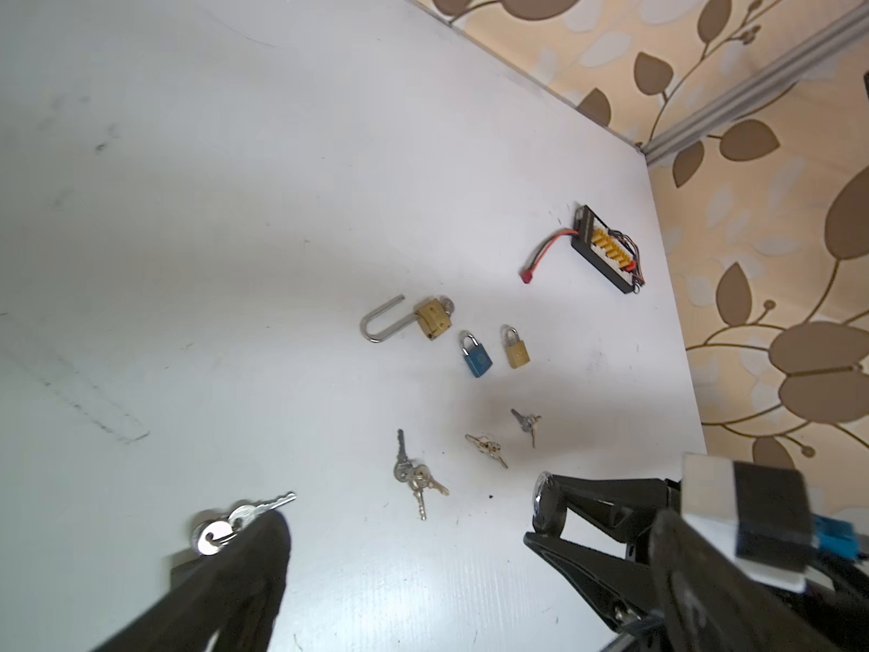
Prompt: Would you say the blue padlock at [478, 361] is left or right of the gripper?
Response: The answer is right.

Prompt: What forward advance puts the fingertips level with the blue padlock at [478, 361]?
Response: Estimated 251 millimetres.

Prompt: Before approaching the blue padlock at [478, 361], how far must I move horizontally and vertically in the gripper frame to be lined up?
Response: Go 10 millimetres right and 107 millimetres down.

